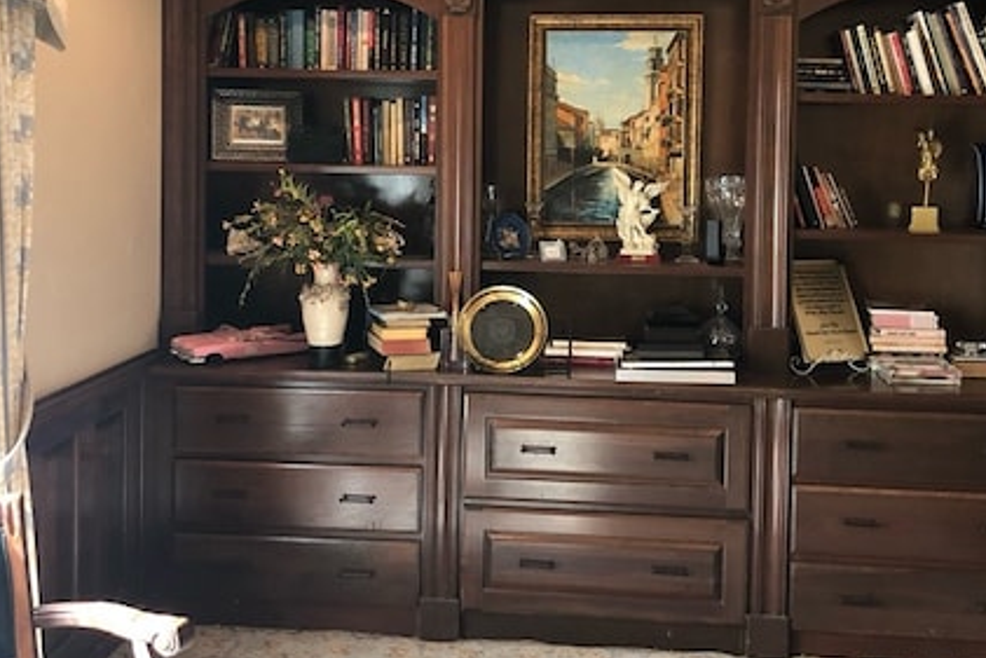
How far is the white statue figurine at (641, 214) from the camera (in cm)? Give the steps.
Opposite edges: (638, 179), (638, 259)
Actual size ≈ 26.7 cm
Size in pixels = 259 − 179 = 80 px
Focal length ≈ 1060 px
Distance = focal length × actual size / size in pixels = 1060 × 26.7 / 80 = 353.8 cm
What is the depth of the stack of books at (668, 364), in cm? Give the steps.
Opposite edges: (615, 366), (736, 368)
Actual size ≈ 37.1 cm
Size in pixels = √((736 − 615)² + (368 − 366)²) = 121 px
Distance = focal length × actual size / size in pixels = 1060 × 37.1 / 121 = 325.0 cm
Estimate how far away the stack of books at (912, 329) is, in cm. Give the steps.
Opposite edges: (868, 331), (946, 333)
Actual size ≈ 24.9 cm
Size in pixels = √((946 − 868)² + (333 − 331)²) = 78 px
Distance = focal length × actual size / size in pixels = 1060 × 24.9 / 78 = 338.4 cm
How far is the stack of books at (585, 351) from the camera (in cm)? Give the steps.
Opposite edges: (544, 351), (625, 354)
Actual size ≈ 26.6 cm
Size in pixels = √((625 − 544)² + (354 − 351)²) = 81 px
Distance = focal length × actual size / size in pixels = 1060 × 26.6 / 81 = 348.1 cm
